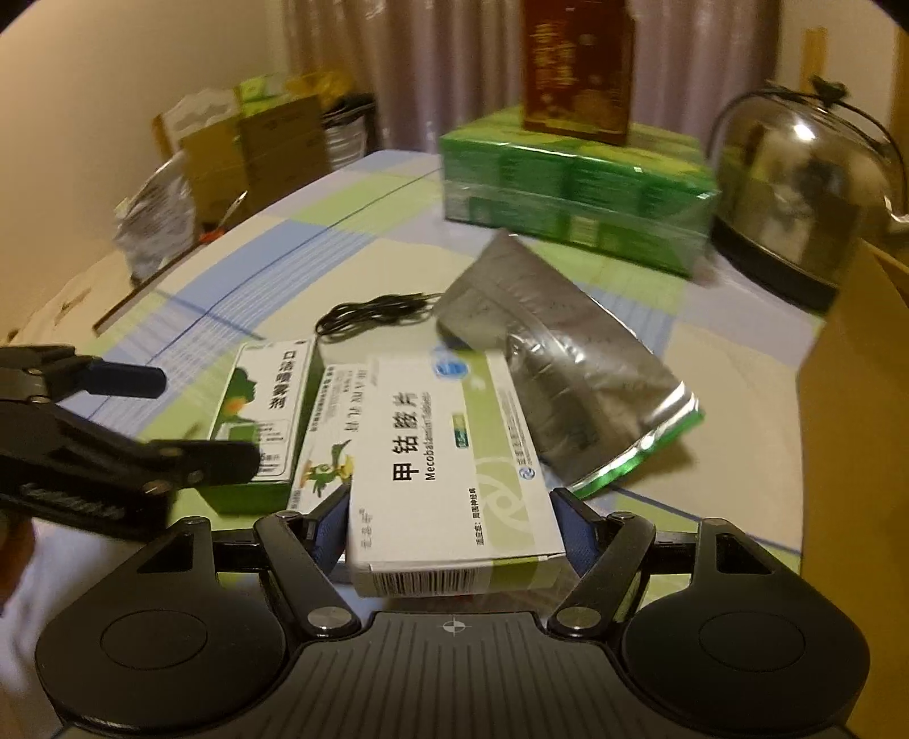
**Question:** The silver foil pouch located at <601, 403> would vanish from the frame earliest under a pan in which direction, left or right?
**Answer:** Left.

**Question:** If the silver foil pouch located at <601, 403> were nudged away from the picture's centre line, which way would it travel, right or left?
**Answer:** Right.

